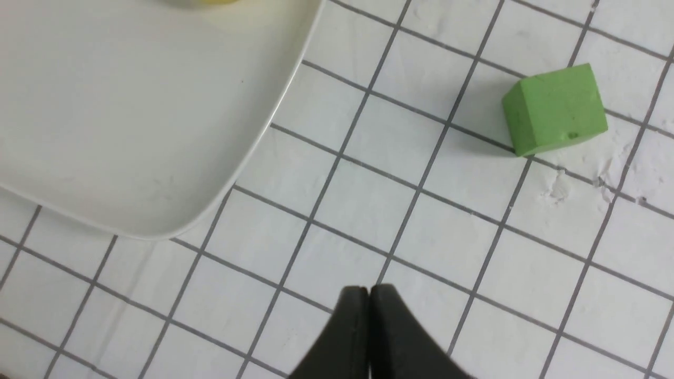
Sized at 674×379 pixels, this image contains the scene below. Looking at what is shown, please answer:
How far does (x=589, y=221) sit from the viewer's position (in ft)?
0.853

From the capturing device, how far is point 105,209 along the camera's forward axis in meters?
0.265

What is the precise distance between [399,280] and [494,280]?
0.051 metres

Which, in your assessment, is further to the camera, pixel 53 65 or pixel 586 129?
pixel 53 65

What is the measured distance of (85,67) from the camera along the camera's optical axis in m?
0.278

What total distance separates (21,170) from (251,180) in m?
0.130

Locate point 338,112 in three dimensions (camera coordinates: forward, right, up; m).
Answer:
(0.275, -0.005, 0.049)

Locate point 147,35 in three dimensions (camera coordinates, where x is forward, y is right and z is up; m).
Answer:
(0.278, -0.116, 0.095)

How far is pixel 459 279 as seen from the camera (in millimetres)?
261

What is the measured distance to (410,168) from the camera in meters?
0.269

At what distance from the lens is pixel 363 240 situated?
26.6 cm

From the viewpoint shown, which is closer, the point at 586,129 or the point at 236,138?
the point at 586,129

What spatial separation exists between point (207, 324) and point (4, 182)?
135 millimetres

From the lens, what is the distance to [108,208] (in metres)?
0.266

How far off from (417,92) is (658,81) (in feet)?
0.437

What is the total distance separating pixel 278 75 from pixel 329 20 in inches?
1.87

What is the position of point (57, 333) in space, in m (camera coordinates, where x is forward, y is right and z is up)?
(0.271, -0.164, -0.076)

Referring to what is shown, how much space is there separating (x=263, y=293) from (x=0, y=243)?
0.158 meters

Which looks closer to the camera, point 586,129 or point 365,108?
point 586,129

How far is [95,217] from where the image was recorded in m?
0.259

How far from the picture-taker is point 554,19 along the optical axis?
0.274m
